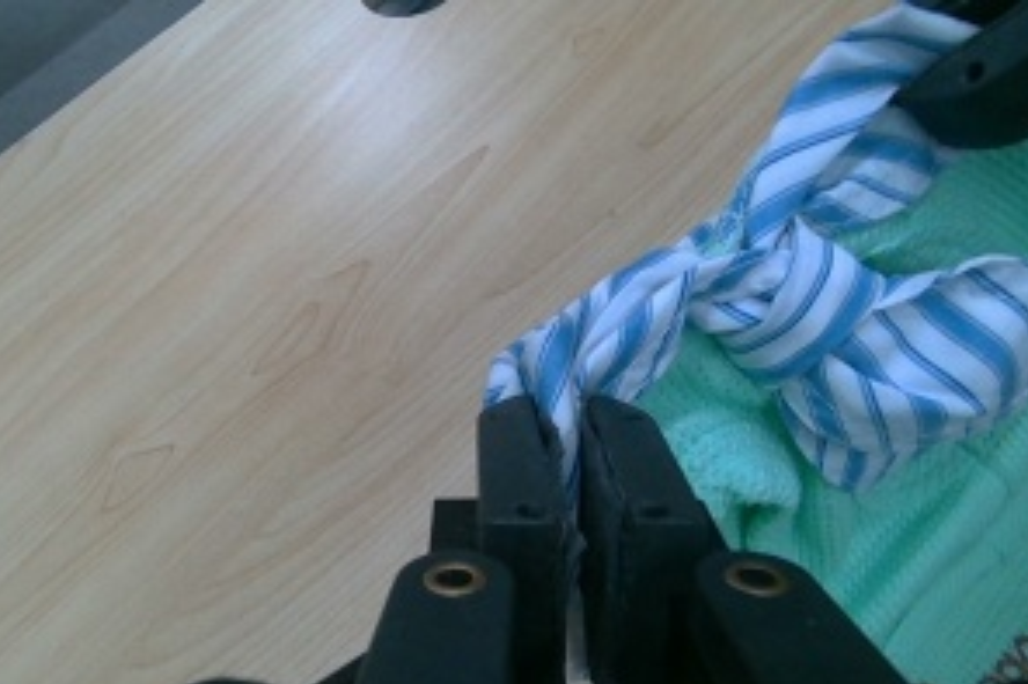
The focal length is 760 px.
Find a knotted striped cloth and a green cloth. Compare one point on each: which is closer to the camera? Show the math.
Knotted striped cloth: pixel (901, 359), depth ≈ 10.7 cm
Green cloth: pixel (1019, 564), depth ≈ 19.7 cm
Comparison: 10.7 < 19.7
Closer to the camera: knotted striped cloth
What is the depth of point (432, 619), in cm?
6.5
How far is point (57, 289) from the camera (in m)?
0.303
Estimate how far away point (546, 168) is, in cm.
30.0
